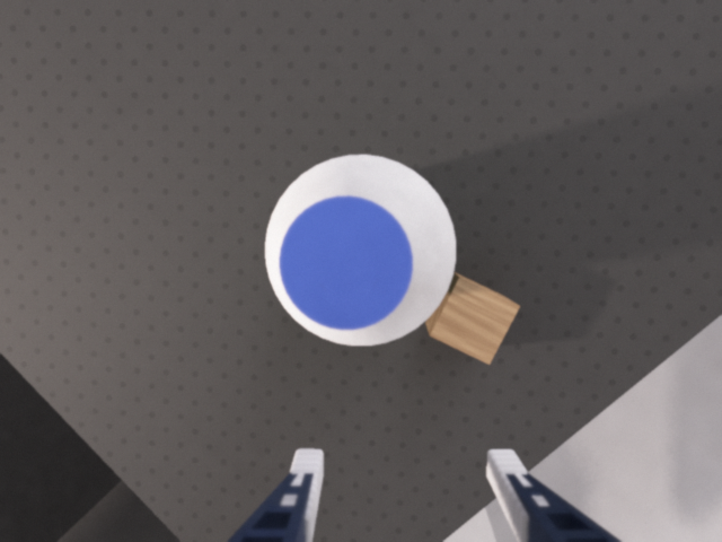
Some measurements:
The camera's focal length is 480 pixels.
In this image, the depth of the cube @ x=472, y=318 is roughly 23 cm.
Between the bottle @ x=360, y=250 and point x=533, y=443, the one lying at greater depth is point x=533, y=443.
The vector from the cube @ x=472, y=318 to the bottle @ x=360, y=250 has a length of 14 cm.
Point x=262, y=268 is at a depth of 26 cm.
